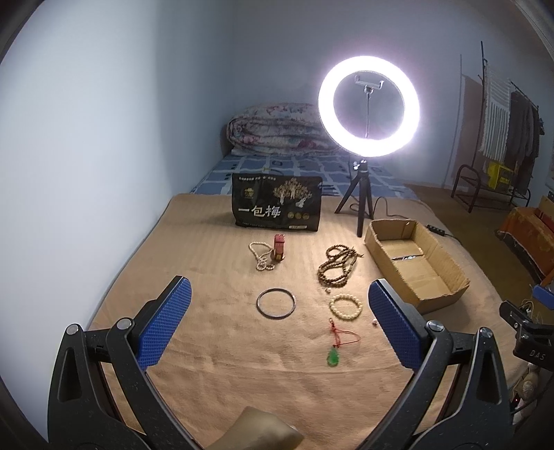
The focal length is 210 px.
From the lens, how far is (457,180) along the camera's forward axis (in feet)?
4.965

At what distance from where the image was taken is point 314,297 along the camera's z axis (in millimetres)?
383

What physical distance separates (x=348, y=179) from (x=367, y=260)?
0.585m

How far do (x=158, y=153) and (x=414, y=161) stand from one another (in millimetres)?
2097

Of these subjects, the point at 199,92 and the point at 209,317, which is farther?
the point at 199,92

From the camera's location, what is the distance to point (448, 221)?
4.128ft

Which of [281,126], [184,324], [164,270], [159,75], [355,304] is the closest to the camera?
[184,324]

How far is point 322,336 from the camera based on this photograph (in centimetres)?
31.0

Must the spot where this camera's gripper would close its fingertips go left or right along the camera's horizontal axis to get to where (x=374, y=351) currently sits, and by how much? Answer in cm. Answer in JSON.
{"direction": "right", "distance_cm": 15.9}

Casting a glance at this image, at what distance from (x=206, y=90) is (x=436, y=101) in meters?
1.976

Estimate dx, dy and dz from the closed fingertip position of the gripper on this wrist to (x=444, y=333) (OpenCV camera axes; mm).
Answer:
(66, 11, -75)

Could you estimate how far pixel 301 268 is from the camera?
0.453 m

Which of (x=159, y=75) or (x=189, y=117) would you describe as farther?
(x=189, y=117)

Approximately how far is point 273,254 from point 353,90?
17.49 inches

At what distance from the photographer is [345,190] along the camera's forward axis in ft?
2.783

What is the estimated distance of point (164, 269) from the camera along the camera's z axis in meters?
0.428

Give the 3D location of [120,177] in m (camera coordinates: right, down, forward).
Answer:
(-0.386, -0.102, 0.411)

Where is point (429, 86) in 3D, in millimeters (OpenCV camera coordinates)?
(1397, -1224, 1298)

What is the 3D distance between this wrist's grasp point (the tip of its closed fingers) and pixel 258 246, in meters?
0.390

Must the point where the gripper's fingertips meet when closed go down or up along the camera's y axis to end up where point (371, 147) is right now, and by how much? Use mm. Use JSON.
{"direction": "up", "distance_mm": 217}

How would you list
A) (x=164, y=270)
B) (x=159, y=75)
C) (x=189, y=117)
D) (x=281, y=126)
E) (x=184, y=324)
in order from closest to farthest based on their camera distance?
(x=184, y=324) → (x=164, y=270) → (x=159, y=75) → (x=189, y=117) → (x=281, y=126)

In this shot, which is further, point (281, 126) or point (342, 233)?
point (281, 126)

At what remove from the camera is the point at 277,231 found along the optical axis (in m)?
0.572

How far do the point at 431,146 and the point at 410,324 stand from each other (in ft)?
7.415

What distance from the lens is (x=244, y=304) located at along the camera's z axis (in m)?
0.367

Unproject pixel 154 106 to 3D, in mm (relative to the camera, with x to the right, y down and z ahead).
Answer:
(-374, -341, 498)

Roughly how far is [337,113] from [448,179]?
2170 mm
